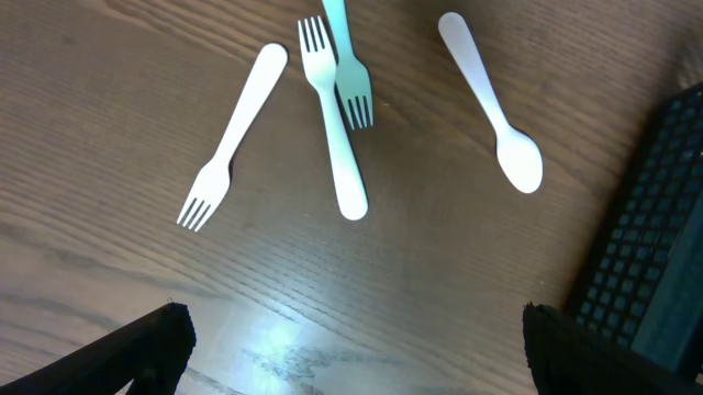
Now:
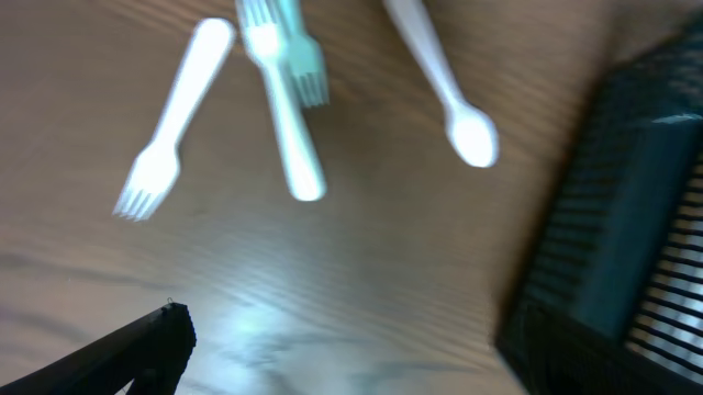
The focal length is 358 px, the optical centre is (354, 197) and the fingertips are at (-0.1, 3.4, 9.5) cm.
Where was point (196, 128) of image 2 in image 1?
[247, 145]
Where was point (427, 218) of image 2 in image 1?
[472, 242]
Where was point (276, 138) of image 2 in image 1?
[327, 157]
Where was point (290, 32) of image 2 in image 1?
[339, 57]
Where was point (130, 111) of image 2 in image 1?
[192, 130]
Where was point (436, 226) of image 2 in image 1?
[480, 251]
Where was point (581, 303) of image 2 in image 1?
[638, 342]
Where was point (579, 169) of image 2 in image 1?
[633, 199]
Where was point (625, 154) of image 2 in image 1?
[687, 186]
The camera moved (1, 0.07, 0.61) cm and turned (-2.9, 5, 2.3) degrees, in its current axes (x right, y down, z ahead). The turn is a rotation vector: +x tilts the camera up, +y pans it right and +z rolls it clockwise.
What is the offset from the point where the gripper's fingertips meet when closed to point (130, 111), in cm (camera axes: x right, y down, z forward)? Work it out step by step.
Same point in image 1: (192, 130)
Lens distortion: small
Without the rotation = (192, 130) rotated by (2.9, -5, -2.3) degrees = (148, 115)
Disparity in x = 148 - 130 = 18 px
Pixels from centre = 148 - 354 = -206 px
Depth = (focal length * move right - pixels from centre * move ahead) / disparity = (358 * 1 - (-206) * 0.61) / 18 = (358 - (-125.66)) / 18 = 483.66 / 18 = 26.9 cm
Right of the camera: about -17.1 cm
Down from the camera: about -6.6 cm
Offset = (right, down, depth) - fingertips = (-17.1, -6.6, 26.9) - (-0.1, 3.4, 9.5) = (-17.0, -10.0, 17.4) cm
Between the fingers? no
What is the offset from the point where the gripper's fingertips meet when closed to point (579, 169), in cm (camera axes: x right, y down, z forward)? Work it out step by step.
Same point in image 1: (633, 199)
Lens distortion: small
Without the rotation = (633, 199) rotated by (2.9, -5, -2.3) degrees = (586, 171)
Disparity in x = 586 - 579 = 7 px, too small to triangulate
Depth: about 27.8 cm
Right of the camera: about 17.7 cm
Down from the camera: about -2.2 cm
Offset = (right, down, depth) - fingertips = (17.7, -2.2, 27.8) - (-0.1, 3.4, 9.5) = (17.8, -5.6, 18.3) cm
Between the fingers? no
